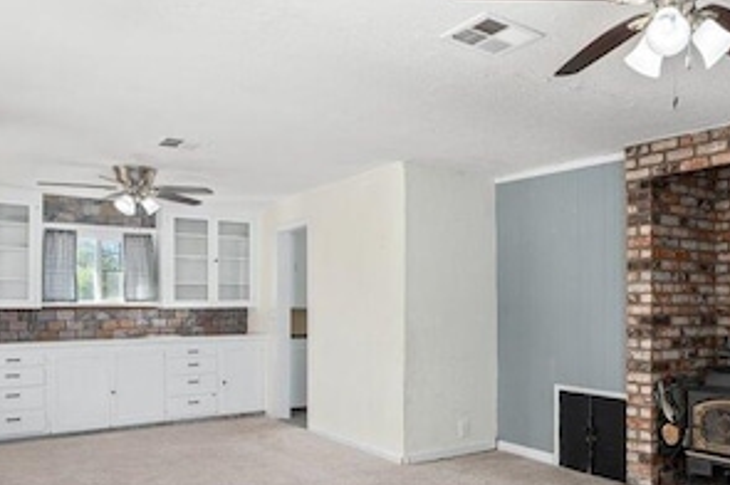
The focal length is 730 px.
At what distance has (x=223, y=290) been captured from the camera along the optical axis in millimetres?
8670

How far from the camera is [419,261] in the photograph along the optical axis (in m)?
5.78

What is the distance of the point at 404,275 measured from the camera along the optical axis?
18.7ft

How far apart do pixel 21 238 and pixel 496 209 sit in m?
4.57

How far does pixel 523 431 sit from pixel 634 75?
3331mm

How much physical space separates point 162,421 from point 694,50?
22.8ft

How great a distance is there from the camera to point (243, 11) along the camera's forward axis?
294 centimetres

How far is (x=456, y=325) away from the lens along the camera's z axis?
593 centimetres

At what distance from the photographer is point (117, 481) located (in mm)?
5550

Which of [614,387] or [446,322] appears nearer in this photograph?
[614,387]

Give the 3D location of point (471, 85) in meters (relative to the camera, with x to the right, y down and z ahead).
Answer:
(0.54, -0.76, 3.66)

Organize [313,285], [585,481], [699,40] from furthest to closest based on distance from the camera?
[313,285], [585,481], [699,40]

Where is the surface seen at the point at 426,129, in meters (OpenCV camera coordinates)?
(0.41, -0.68, 4.63)

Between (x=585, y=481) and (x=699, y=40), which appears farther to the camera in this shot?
(x=585, y=481)

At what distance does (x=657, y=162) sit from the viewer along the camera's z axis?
4.60 metres

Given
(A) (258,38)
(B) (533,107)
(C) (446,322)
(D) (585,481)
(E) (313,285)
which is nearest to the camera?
(A) (258,38)

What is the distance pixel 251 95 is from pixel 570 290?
271cm

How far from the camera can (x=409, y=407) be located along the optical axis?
564 cm

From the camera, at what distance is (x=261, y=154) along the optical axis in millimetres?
5632

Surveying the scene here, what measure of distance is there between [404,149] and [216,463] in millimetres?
2885

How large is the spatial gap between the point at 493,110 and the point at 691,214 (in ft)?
5.79

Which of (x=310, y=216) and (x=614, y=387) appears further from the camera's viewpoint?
(x=310, y=216)

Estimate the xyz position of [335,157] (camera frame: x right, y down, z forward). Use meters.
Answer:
(-0.17, -0.61, 5.63)
